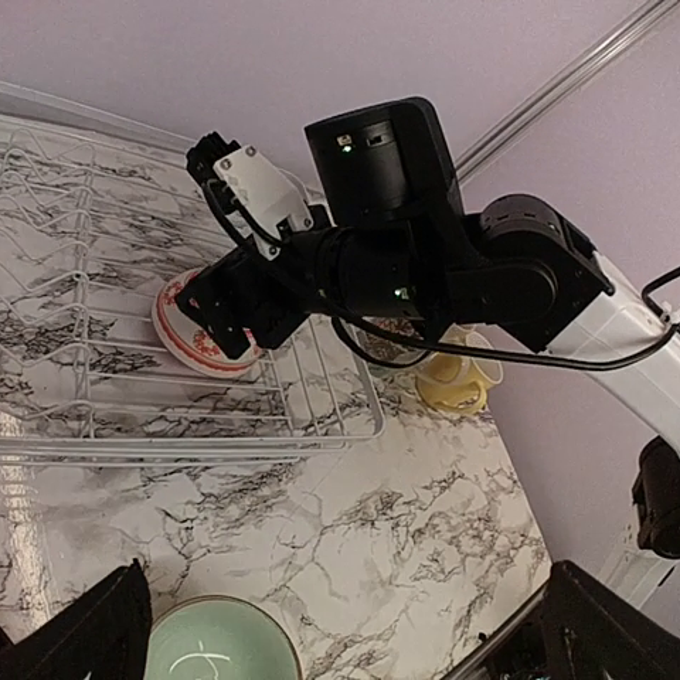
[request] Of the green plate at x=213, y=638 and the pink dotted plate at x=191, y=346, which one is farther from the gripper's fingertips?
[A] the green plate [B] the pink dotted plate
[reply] [B]
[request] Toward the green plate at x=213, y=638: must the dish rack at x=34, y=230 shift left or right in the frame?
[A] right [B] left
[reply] [A]
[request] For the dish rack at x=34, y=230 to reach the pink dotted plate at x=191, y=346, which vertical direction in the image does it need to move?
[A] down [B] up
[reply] [A]
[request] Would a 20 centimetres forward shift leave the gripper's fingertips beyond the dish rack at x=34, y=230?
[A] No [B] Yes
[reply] [A]
